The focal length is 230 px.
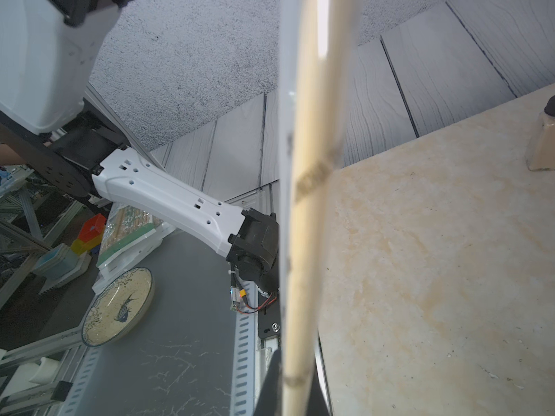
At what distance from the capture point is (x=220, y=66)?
48.5cm

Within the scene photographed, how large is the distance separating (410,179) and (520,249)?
204 mm

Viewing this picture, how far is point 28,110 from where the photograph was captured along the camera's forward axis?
0.249 meters

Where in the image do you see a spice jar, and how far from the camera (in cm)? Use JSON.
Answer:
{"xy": [554, 141], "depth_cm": 33.1}

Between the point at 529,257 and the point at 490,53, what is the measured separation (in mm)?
424

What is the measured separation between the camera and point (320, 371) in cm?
31.1

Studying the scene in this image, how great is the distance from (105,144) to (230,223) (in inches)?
7.09

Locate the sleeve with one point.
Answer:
[288,181]

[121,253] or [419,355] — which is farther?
[121,253]

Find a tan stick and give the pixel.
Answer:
(306, 234)

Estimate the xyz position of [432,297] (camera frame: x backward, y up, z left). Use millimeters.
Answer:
(-311, -119, -220)

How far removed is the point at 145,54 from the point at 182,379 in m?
0.550

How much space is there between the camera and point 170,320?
475 millimetres

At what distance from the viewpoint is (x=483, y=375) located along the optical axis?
239 mm

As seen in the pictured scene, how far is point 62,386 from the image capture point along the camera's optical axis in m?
0.459

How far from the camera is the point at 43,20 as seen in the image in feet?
0.628

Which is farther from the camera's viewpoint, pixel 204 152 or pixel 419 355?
pixel 204 152

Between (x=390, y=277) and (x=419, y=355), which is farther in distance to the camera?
(x=390, y=277)

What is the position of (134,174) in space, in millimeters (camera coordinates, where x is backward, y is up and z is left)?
(-315, 39, 183)

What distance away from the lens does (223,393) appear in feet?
1.115
